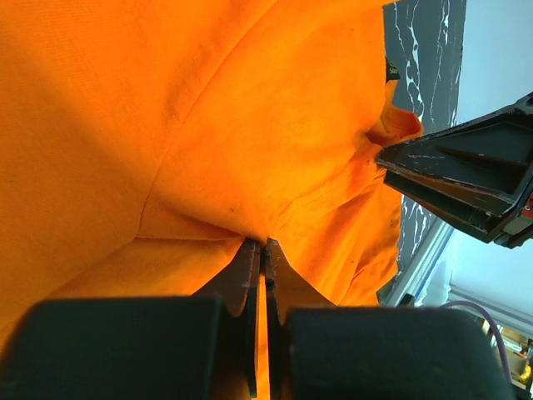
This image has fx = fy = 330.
the orange shirt seen at [172, 129] lateral offset from jaws: left by 1 inch
